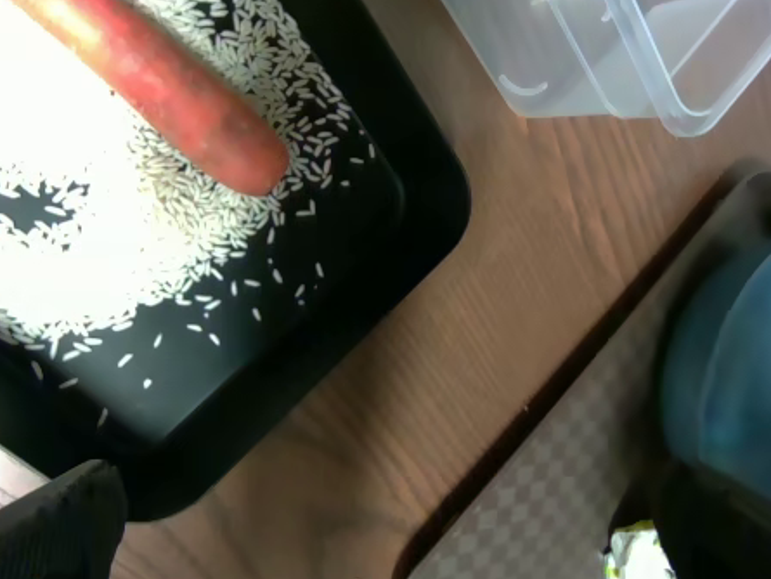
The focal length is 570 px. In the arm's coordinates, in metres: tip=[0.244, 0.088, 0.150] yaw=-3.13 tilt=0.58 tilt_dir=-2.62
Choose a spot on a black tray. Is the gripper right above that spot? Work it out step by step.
Black tray: at (404, 221)
Spot straight below the gripper: (198, 308)
Offset right in the image ≈ 0.094 m
Offset up in the image ≈ 0.034 m
Image right, in the arm's axes = (cos(yaw), sin(yaw)) = (cos(-3.13), sin(-3.13)) = (-1.000, -0.012)
Image up, in the arm's axes = (-sin(yaw), cos(yaw)) = (0.012, -1.000)
Move = offset right · image right + offset up · image up = 0.094 · (-1.000, -0.012) + 0.034 · (0.012, -1.000) = (-0.094, -0.035) m
Target = tip + move = (0.244, 0.088) + (-0.094, -0.035) = (0.150, 0.053) m
Length of the move = √((-0.094)² + (-0.035)²) = 0.100 m
Lined up (within 0.02 m)? 0.100 ≥ 0.02, so no
